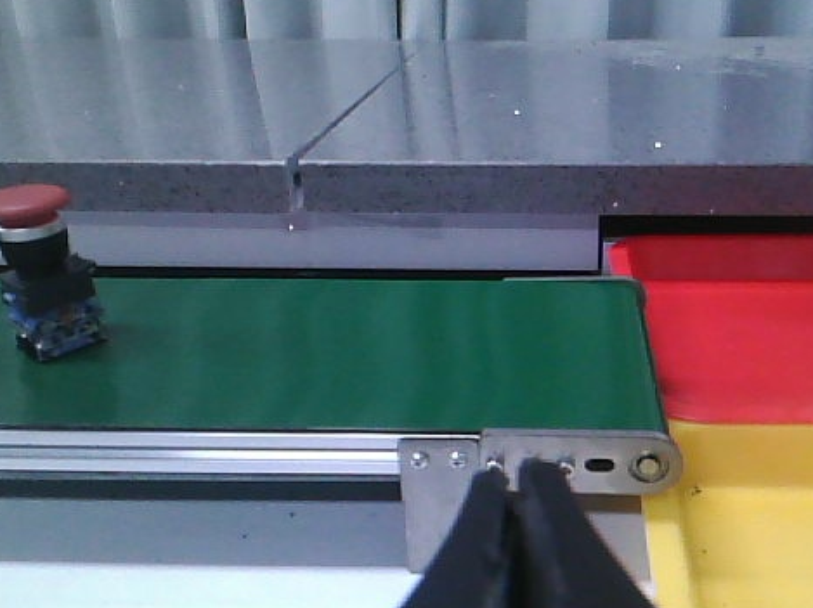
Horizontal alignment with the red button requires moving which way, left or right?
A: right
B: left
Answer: B
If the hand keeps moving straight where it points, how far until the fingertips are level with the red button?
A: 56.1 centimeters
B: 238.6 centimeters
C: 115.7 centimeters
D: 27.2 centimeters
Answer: D
